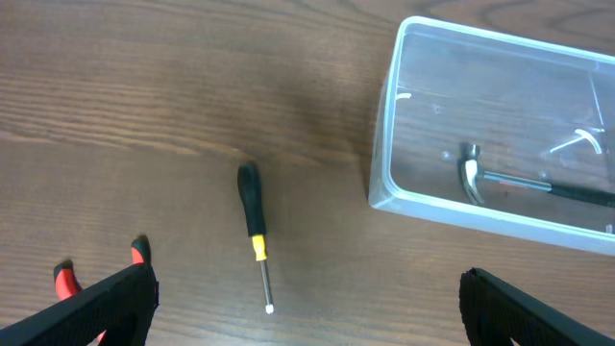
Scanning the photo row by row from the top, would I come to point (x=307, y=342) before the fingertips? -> no
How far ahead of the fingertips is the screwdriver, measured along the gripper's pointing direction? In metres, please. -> 0.218 m
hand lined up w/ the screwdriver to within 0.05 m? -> no
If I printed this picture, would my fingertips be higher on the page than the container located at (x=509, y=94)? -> no
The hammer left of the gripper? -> no
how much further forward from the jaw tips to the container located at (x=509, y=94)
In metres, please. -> 0.318 m
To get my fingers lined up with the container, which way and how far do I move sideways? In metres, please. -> right 0.248 m
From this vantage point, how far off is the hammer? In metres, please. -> 0.359 m
